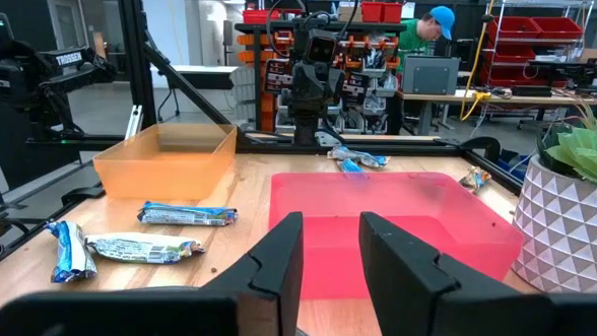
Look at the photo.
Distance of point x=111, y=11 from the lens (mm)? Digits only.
4124
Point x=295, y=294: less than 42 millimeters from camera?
No.
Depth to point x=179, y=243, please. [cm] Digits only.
38.4
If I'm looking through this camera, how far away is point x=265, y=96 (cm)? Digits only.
262.0
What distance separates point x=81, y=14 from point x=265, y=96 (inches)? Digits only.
125.9
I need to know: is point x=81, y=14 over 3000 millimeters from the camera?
Yes.
